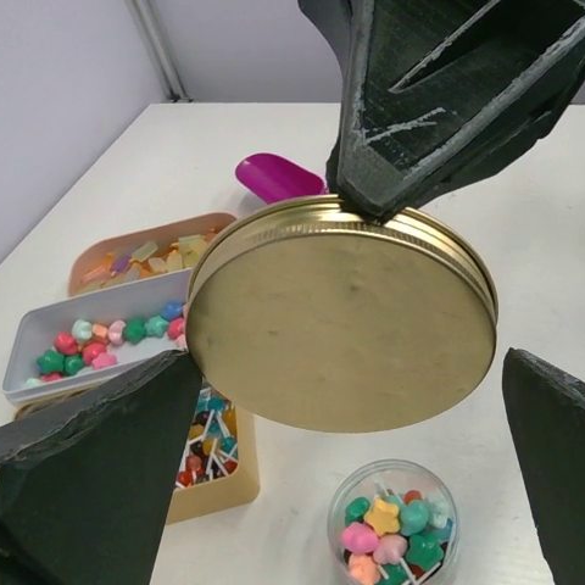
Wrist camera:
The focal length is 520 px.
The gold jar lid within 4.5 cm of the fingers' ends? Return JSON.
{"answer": true}
